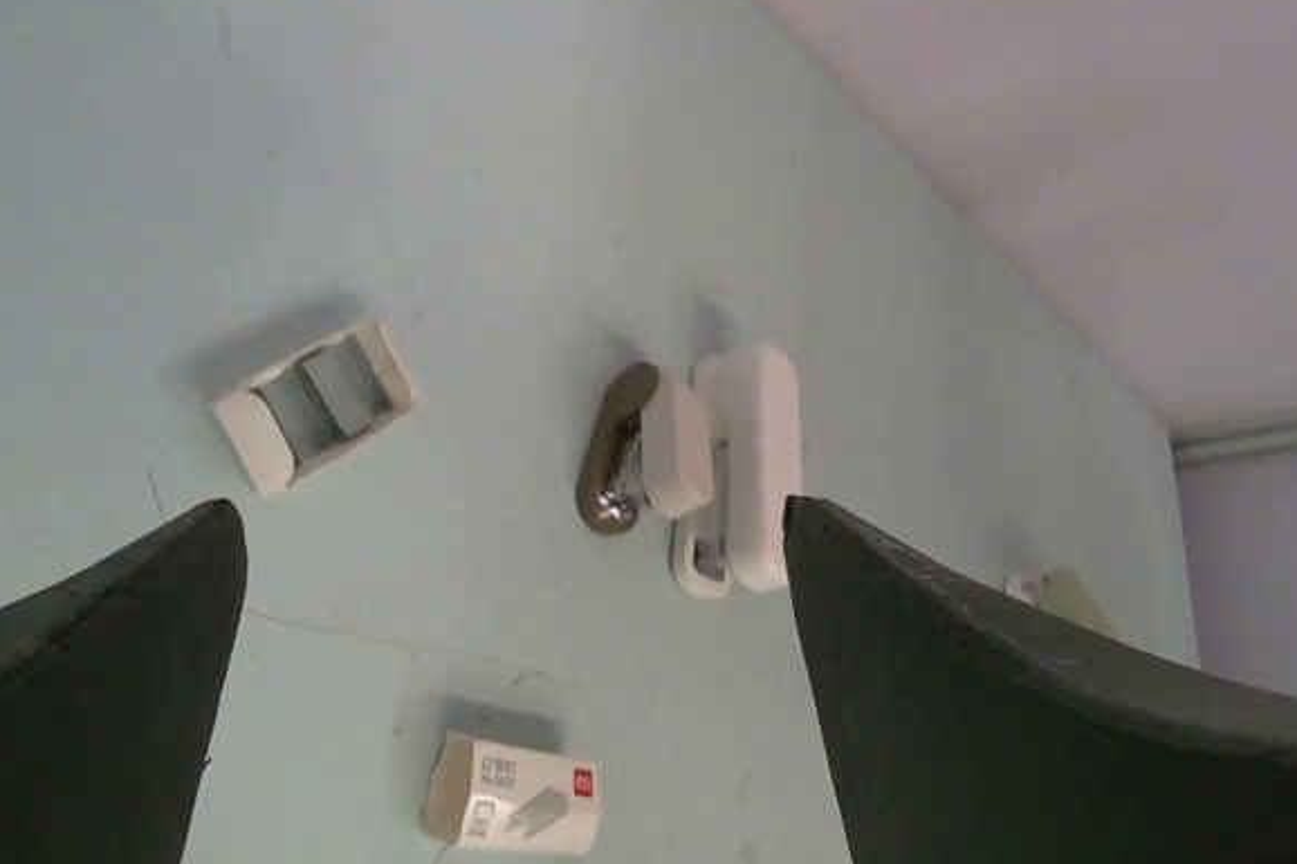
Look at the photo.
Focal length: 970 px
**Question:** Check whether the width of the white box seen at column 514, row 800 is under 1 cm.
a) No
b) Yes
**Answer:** a

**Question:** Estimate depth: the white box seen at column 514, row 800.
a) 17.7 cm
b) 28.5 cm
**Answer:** b

